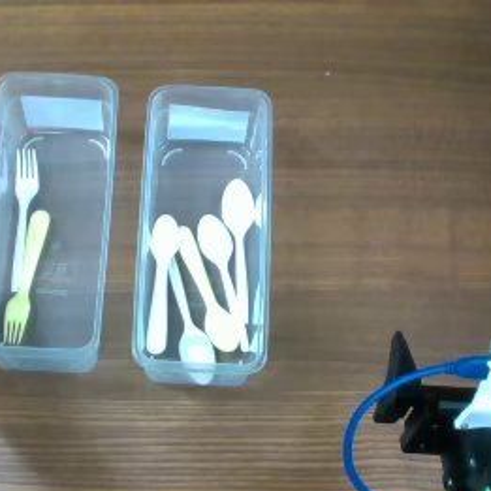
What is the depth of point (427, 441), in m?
0.714
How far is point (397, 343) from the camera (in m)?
0.741
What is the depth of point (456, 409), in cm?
68.2
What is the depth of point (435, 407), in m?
0.682
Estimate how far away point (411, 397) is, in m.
0.697
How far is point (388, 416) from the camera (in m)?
0.722
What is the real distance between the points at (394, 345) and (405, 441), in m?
0.088
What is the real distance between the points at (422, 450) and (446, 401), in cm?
6.3
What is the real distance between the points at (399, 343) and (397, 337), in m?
0.010
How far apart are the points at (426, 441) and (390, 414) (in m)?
0.036
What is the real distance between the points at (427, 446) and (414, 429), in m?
0.033
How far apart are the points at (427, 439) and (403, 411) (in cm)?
3.0
